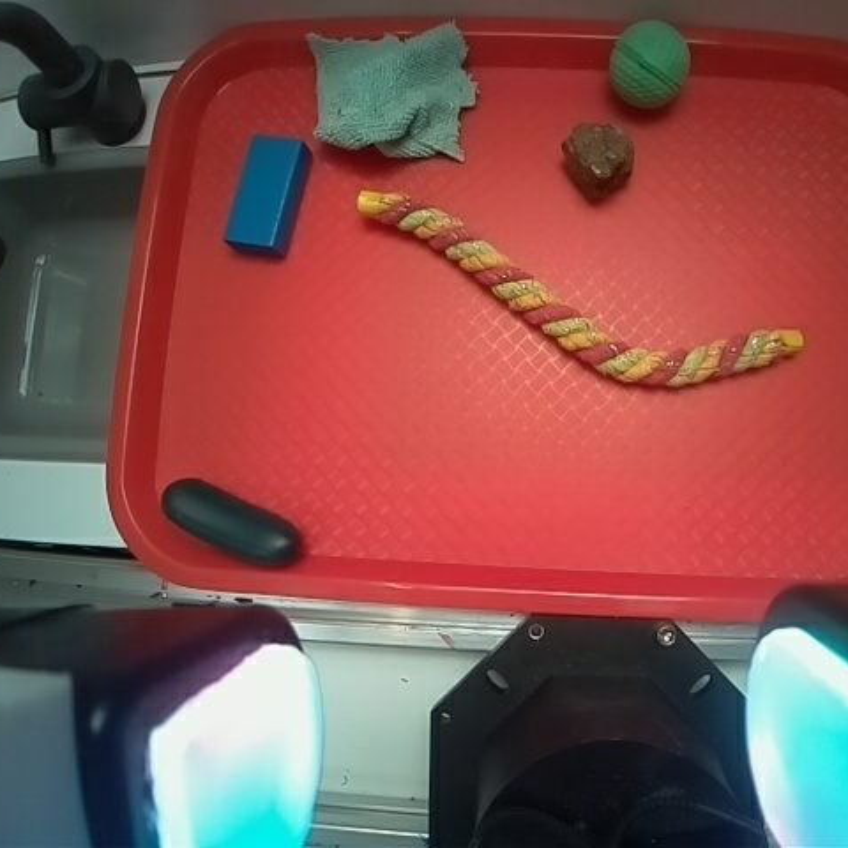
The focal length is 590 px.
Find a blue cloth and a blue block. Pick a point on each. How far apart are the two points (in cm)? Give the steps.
Blue cloth: pixel (394, 89), depth ≈ 32.7 cm
Blue block: pixel (267, 193), depth ≈ 32.5 cm
Difference across the image ≈ 9.4 cm
Depth difference = 32.7 − 32.5 = 0.2 cm
Distance = √(difference across the image² + depth difference²) = √(9.4² + 0.2²) = 9.4 cm
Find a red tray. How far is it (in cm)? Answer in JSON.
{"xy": [504, 575], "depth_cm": 31.1}
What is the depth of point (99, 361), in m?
0.339
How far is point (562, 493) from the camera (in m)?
0.320
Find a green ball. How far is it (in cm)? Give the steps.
Position in the image: (651, 64)
Edges: (610, 64), (689, 64)
Apparent size = 689 − 610 = 79 px
Real size ≈ 4.4 cm
Distance = focal length × real size / apparent size = 590 × 4.4 / 79 = 32.9 cm
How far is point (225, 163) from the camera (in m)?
0.339
